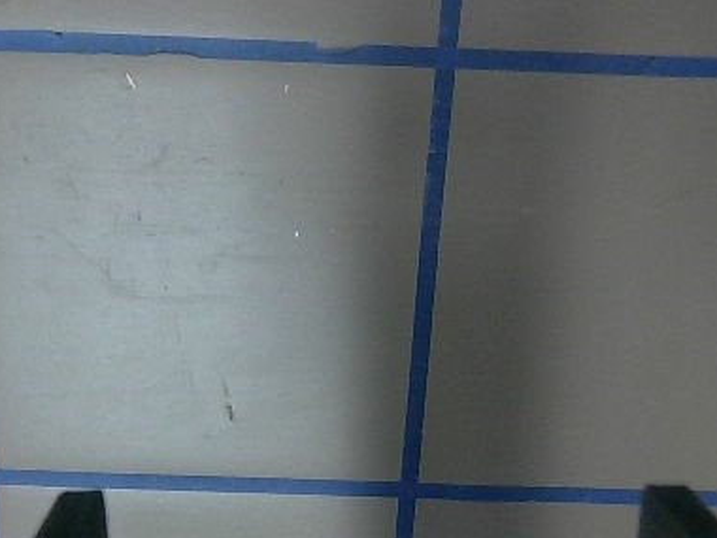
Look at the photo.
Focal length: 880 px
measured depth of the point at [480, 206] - 0.455 meters.
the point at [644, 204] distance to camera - 0.460 meters.
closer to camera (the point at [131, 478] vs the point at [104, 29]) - The point at [104, 29].
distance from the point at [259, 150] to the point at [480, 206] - 0.115 meters.
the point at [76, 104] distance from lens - 0.428 meters.
